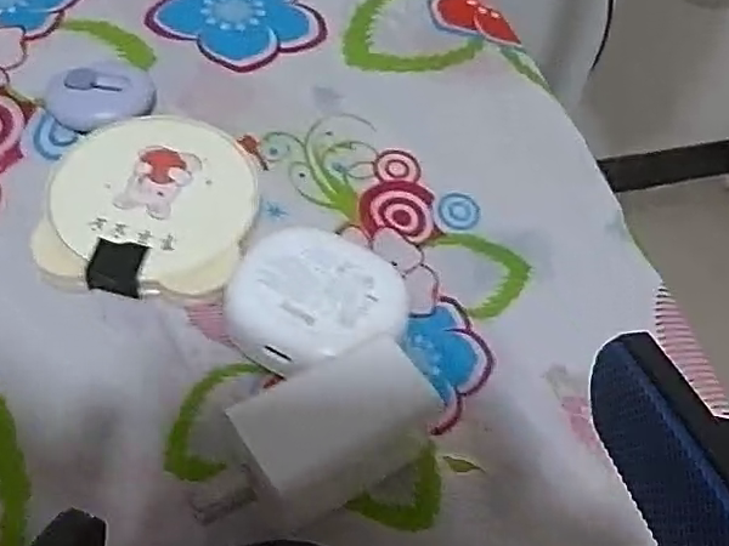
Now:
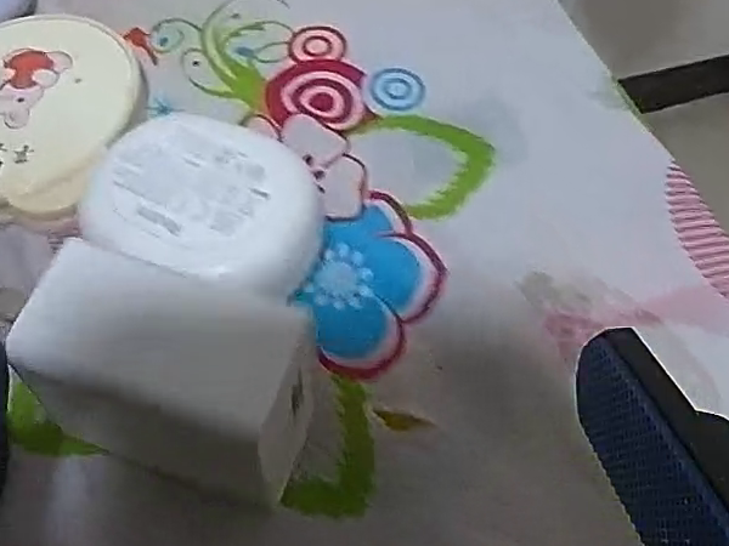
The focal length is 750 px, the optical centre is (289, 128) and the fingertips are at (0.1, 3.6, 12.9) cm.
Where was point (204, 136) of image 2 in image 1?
[330, 250]
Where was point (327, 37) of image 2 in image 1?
[404, 161]
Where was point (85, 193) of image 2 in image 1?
[231, 284]
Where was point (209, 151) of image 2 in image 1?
[334, 262]
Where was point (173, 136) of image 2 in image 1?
[307, 249]
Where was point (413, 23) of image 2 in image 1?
[473, 155]
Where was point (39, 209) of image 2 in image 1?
[185, 290]
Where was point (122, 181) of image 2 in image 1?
[265, 279]
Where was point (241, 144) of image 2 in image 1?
[354, 257]
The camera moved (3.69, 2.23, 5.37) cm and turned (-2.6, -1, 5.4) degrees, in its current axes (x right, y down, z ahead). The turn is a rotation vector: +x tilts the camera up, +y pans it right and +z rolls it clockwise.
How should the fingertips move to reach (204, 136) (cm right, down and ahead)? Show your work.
Match in image 1: (330, 250)
Lens distortion: small
With the camera's turn undone = (330, 250) rotated by (2.6, 1, -5.4) degrees = (352, 210)
Disparity in x = 352 - 204 = 148 px
Pixels from centre = 352 - 289 = 63 px
Depth = (focal length * move right - pixels from centre * move ahead) / disparity = (750 * 3.69 - 63 * 5.37) / 148 = (2767.5 - 338.31) / 148 = 2429.19 / 148 = 16.4 cm
Right of the camera = (x - centre x) * depth / focal length = (204 - 289) * 16.4 / 750 = -1.9 cm
Down from the camera = (y - centre y) * depth / focal length = (136 - 128) * 16.4 / 750 = 0.2 cm
From the fingertips = (right, down, depth) - fingertips = (-1.9, 0.2, 16.4) - (0.1, 3.6, 12.9) = (-2.0, -3.4, 3.5) cm
Between the fingers? no
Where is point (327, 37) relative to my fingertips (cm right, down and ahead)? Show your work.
Match in image 1: (404, 161)
Lens distortion: small
With the camera's turn undone = (404, 161) rotated by (2.6, 1, -5.4) degrees = (418, 115)
Disparity in x = 418 - 327 = 91 px
Pixels from centre = 418 - 289 = 129 px
Depth = (focal length * move right - pixels from centre * move ahead) / disparity = (750 * 3.69 - 129 * 5.37) / 91 = (2767.5 - 692.73) / 91 = 2074.77 / 91 = 22.8 cm
Right of the camera = (x - centre x) * depth / focal length = (327 - 289) * 22.8 / 750 = 1.2 cm
Down from the camera = (y - centre y) * depth / focal length = (37 - 128) * 22.8 / 750 = -2.8 cm
From the fingertips = (right, down, depth) - fingertips = (1.2, -2.8, 22.8) - (0.1, 3.6, 12.9) = (1.1, -6.4, 9.9) cm
Between the fingers? no
